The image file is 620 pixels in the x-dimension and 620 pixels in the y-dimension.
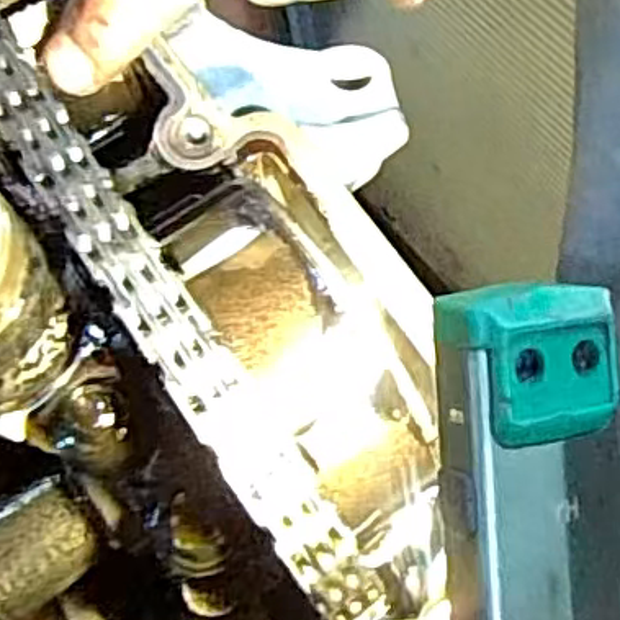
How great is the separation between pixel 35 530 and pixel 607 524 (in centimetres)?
28.2

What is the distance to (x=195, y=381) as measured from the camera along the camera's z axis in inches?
6.03

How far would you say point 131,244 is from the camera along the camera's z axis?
0.160 metres

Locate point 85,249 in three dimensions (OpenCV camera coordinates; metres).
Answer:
(-0.038, -0.011, 0.161)

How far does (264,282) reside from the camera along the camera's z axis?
0.171 meters

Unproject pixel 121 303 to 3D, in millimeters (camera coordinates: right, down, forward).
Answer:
(-31, -1, 157)

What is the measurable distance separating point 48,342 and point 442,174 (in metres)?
0.413

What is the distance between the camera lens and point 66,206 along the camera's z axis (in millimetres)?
162

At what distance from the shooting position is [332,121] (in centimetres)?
26.0

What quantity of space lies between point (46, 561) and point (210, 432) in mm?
57

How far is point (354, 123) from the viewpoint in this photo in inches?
10.17

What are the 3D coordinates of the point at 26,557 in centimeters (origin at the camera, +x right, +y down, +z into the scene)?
(-5.3, 4.6, 18.7)

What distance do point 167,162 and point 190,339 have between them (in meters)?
0.079

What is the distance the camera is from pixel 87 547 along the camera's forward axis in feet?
0.623

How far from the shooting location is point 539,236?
555 millimetres

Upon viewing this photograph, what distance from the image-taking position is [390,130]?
25.9 cm

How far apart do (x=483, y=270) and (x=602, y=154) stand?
25.9 cm
